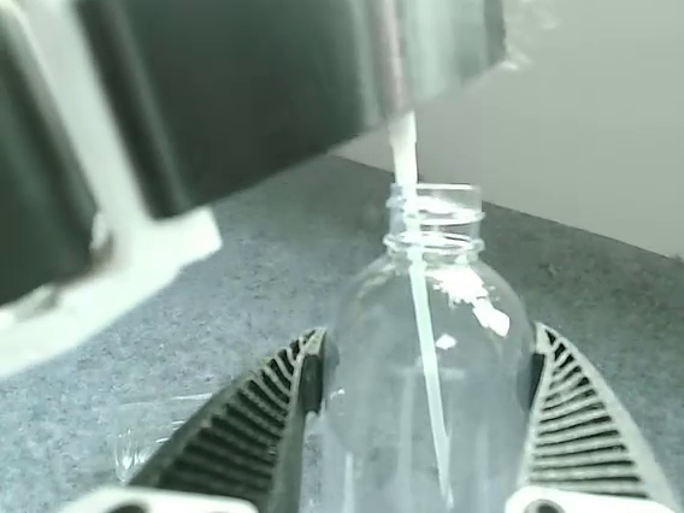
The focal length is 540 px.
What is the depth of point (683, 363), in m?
0.36
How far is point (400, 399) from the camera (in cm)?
10.8
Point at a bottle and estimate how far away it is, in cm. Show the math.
Pixel: (381, 463)
Endpoints: (324, 351), (531, 354)
Size in the image = sqrt((531 - 324)**2 + (354 - 351)**2) = 207 px
Actual size ~ 4.3 cm
Depth = focal length * actual size / size in the image = 540 * 4.3 / 207 = 11.2 cm
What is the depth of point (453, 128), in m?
0.50
